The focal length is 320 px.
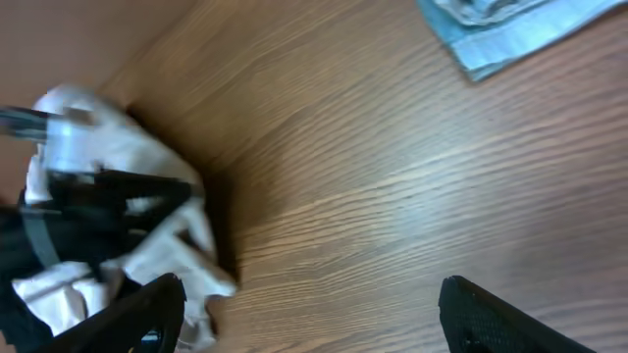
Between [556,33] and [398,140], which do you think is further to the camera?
[398,140]

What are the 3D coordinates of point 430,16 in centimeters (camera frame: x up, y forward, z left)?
(16.0, 31.8, -12.0)

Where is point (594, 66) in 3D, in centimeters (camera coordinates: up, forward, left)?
(9.6, 27.8, -24.9)

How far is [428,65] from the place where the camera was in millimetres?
344

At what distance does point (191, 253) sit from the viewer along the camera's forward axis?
1.376ft

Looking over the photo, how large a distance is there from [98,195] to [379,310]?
305mm

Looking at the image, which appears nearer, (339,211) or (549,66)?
(549,66)

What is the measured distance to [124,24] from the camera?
510 mm

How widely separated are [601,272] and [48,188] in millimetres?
474

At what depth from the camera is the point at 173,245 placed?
0.411 meters

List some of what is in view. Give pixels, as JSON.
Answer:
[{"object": "beige cloth", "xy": [153, 157]}]

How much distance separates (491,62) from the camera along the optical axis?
0.286 metres

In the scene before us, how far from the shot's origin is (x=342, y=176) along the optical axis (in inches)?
15.32

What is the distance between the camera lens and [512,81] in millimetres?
306

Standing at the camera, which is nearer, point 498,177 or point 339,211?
point 498,177

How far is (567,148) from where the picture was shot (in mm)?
285

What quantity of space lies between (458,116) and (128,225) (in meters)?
0.334

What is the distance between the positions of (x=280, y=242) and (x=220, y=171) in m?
0.147
